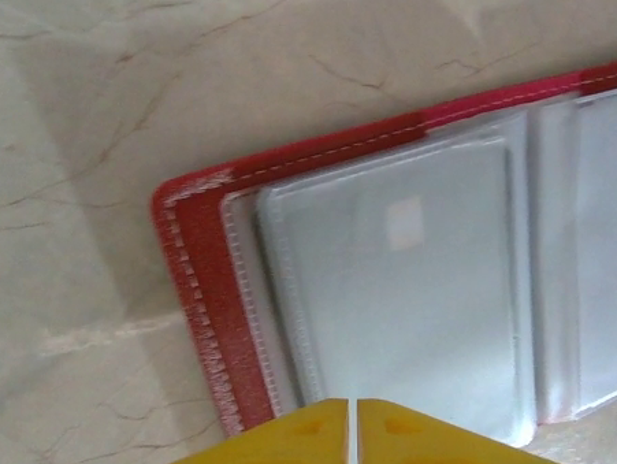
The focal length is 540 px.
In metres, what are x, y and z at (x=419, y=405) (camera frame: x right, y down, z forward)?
(0.028, 0.043, 0.132)

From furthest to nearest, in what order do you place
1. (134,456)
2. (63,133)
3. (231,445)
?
(134,456), (63,133), (231,445)

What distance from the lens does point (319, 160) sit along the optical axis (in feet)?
0.356

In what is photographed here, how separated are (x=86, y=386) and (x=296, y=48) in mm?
82

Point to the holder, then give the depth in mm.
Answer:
(193,244), 107 mm

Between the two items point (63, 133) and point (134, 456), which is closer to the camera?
point (63, 133)

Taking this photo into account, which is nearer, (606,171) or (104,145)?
(104,145)

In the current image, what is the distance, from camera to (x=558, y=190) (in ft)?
0.410

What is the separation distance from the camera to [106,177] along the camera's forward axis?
0.104 meters

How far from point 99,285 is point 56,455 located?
0.041 meters

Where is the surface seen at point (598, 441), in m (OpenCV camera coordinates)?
(0.099, 0.071, 0.176)

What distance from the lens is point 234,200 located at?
107 millimetres

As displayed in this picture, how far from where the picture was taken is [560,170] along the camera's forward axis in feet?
0.404

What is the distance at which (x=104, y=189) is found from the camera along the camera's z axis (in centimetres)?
10.4

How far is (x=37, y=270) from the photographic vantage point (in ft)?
0.348

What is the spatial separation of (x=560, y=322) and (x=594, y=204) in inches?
1.28

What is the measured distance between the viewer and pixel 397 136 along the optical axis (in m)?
0.112

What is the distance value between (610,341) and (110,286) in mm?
132
